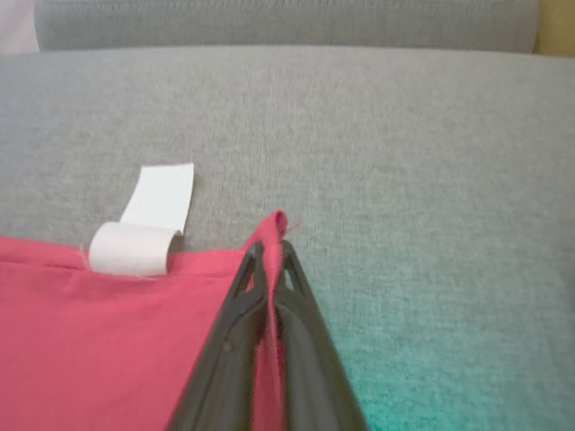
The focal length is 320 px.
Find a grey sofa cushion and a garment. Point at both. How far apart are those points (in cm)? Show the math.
Grey sofa cushion: at (103, 8), depth ≈ 30.7 cm
Garment: at (12, 342), depth ≈ 10.4 cm
Difference across the image ≈ 26.6 cm
Depth difference = 30.7 - 10.4 = 20.3 cm
Distance = √(difference across the image² + depth difference²) = √(26.6² + 20.3²) = 33.5 cm
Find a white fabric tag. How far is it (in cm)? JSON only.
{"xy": [132, 240], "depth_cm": 11.4}
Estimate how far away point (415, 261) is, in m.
0.12
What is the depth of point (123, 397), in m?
0.09
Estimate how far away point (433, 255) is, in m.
0.12
